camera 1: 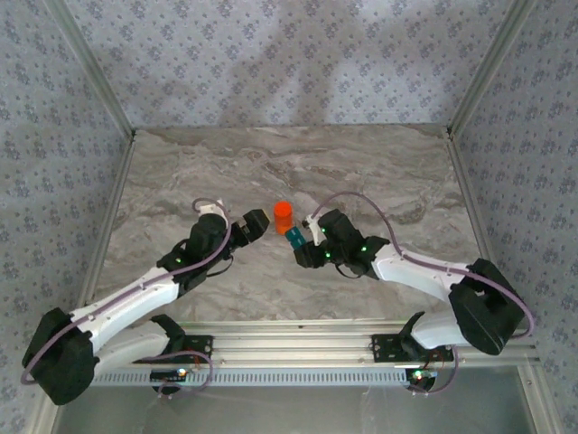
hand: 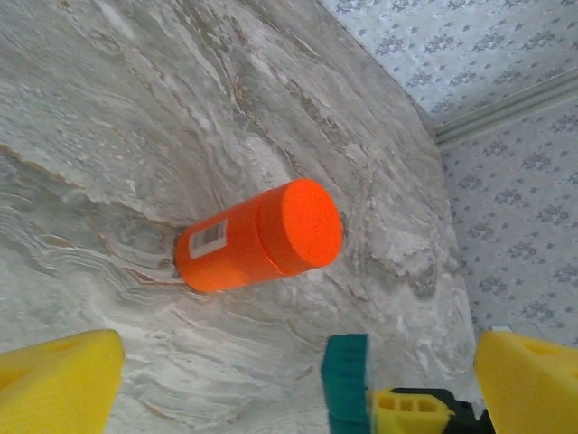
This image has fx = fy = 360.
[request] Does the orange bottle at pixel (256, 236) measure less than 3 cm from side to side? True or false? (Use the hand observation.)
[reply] False.
